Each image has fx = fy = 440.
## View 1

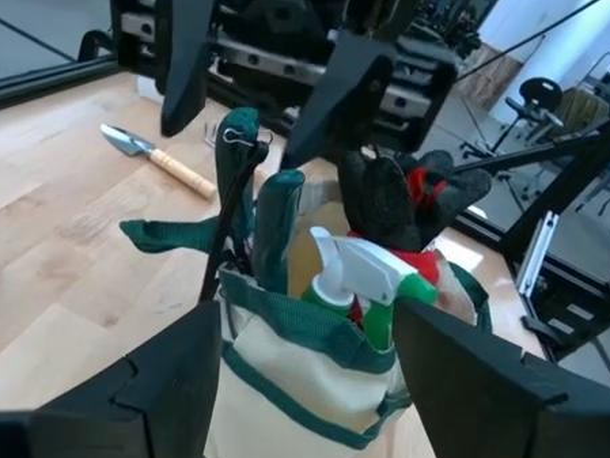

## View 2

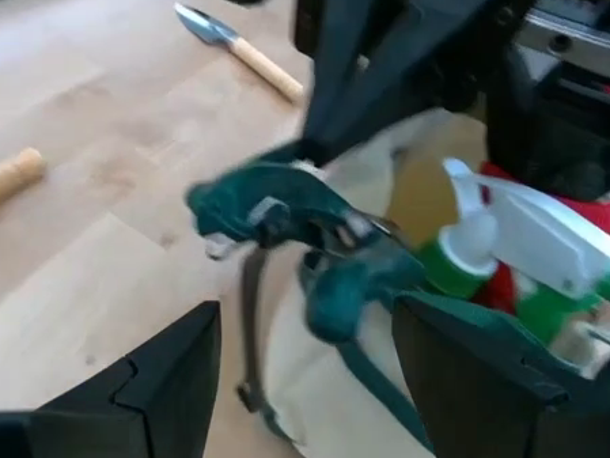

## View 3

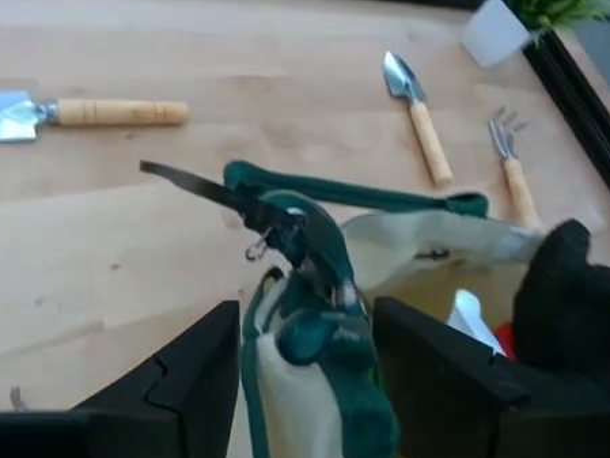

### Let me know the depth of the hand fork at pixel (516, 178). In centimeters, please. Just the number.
49.4

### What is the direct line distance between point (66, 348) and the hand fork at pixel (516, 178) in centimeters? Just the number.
46.0

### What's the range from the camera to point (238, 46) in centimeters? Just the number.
39.9

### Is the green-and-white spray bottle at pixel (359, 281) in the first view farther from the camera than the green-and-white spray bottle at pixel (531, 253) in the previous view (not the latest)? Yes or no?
yes

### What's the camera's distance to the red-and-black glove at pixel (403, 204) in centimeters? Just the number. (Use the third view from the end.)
28.6

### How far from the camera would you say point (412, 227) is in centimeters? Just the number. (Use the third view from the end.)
28.8

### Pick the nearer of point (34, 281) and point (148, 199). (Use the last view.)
point (34, 281)

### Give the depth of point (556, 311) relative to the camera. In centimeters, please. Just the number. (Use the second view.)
15.8

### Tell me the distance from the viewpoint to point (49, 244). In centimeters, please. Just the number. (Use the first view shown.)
34.9

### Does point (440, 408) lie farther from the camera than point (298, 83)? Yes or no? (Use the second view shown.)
no

